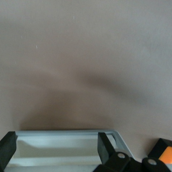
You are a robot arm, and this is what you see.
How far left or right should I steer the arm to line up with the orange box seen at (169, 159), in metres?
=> Close to 0.284 metres to the right.
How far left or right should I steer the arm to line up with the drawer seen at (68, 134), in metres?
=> Close to 0.017 metres to the right.
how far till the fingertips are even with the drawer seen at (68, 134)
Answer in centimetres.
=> Close to 19.3 centimetres.
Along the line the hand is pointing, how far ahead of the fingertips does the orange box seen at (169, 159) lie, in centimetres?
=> Approximately 19.1 centimetres.
